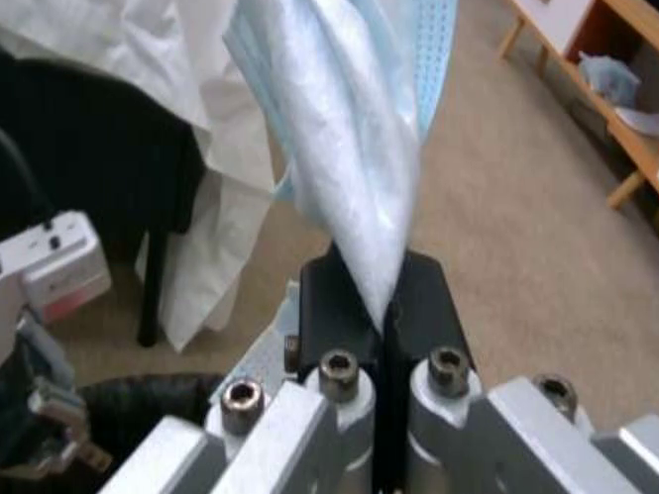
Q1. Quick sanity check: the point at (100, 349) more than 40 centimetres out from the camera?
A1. Yes

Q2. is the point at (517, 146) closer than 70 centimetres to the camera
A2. No

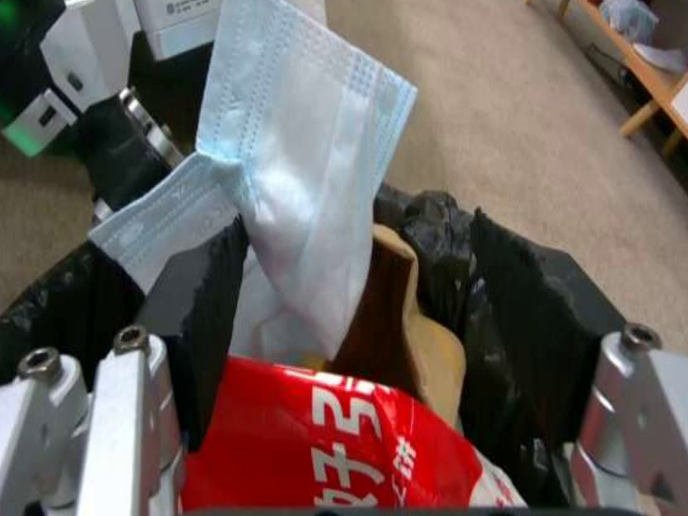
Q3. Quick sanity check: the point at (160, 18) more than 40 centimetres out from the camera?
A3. No

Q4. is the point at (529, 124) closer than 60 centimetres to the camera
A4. No

